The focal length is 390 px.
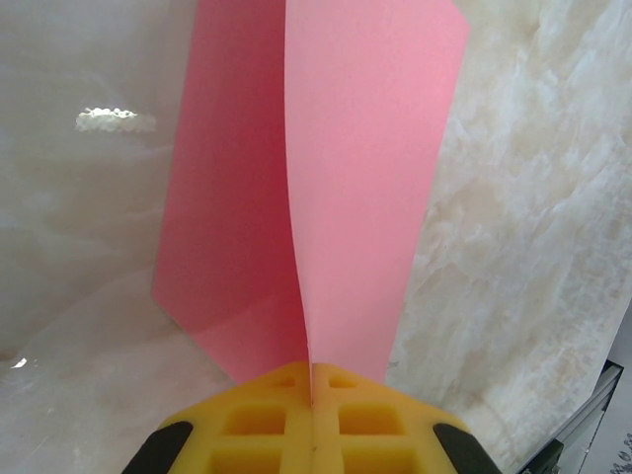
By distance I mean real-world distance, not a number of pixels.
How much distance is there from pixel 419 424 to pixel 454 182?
0.387ft

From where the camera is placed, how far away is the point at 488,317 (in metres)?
0.22

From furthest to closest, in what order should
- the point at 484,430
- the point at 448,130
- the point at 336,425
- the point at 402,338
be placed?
the point at 484,430
the point at 402,338
the point at 448,130
the point at 336,425

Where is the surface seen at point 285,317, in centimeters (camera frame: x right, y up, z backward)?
(-0.8, -2.5, -12.6)

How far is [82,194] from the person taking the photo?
8.0 centimetres

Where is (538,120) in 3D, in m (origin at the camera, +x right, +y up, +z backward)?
(0.110, 0.057, -0.185)

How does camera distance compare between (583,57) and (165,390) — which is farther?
(583,57)

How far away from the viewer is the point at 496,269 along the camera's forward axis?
210mm

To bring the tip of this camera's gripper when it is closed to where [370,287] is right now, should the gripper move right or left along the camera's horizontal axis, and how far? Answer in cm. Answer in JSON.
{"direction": "right", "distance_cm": 2.3}

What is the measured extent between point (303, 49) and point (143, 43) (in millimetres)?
40

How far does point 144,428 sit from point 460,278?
0.15 m

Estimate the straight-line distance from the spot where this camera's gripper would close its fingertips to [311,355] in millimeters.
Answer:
47

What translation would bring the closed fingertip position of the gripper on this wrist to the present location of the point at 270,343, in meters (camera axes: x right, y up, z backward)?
(-0.014, 0.001, -0.032)

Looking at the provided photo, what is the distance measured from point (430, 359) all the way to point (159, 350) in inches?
5.59

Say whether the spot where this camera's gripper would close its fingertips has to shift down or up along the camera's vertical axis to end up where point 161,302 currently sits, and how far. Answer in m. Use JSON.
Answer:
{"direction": "up", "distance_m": 0.018}

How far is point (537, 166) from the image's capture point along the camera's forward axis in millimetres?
200

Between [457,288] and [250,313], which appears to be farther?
[457,288]

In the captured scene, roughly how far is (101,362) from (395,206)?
0.10m

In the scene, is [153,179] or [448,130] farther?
[448,130]

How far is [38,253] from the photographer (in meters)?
0.08

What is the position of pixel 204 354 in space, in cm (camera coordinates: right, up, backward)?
(-3.0, -3.3, -11.2)

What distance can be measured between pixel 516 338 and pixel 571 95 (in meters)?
0.16

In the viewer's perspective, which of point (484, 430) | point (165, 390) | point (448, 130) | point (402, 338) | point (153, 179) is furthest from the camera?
point (484, 430)

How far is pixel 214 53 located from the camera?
0.09m

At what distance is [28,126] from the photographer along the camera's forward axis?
7.2 cm

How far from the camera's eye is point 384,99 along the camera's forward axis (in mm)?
122

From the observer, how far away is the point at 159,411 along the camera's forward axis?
10.9 centimetres
